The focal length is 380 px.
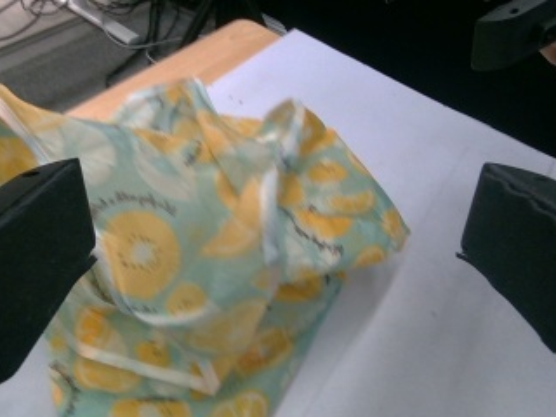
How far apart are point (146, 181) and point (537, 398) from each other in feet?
1.109

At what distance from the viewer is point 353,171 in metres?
0.284

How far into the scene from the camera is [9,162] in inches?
7.88

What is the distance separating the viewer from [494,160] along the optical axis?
474 mm

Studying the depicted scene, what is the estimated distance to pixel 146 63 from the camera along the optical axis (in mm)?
1474

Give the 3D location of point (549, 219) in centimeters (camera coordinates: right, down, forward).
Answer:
(4.7, 0.2, 6.8)

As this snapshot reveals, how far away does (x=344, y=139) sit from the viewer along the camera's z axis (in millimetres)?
454

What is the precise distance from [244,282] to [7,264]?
163 mm

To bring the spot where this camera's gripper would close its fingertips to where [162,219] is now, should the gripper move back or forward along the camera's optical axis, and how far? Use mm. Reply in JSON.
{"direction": "forward", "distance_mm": 100}

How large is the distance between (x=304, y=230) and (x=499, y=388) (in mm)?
210

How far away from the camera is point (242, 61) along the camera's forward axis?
1.773 feet

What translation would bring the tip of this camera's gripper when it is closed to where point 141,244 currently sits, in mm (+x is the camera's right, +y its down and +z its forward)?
(-72, 24, 93)

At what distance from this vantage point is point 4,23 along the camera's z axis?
57.43 inches

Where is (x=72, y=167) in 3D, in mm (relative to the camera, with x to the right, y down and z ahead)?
(-42, -8, 75)

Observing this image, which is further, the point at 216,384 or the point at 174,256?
the point at 216,384

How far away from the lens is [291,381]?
281mm

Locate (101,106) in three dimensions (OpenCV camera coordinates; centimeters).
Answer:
(-21.5, -12.4, 44.3)

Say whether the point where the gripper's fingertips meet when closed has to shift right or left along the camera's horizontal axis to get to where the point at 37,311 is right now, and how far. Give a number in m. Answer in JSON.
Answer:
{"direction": "left", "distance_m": 0.041}

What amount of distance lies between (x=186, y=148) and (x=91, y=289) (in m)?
0.100

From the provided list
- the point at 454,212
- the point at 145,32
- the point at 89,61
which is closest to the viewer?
the point at 454,212

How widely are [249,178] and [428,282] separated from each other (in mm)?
213

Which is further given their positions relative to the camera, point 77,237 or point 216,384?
point 216,384

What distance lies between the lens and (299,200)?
265 millimetres

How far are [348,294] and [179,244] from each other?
17.8 cm

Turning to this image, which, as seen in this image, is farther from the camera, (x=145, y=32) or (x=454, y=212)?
(x=145, y=32)

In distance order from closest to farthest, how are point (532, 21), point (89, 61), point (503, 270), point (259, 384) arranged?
point (503, 270) → point (532, 21) → point (259, 384) → point (89, 61)

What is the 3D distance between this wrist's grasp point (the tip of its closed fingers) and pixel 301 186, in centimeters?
16.6
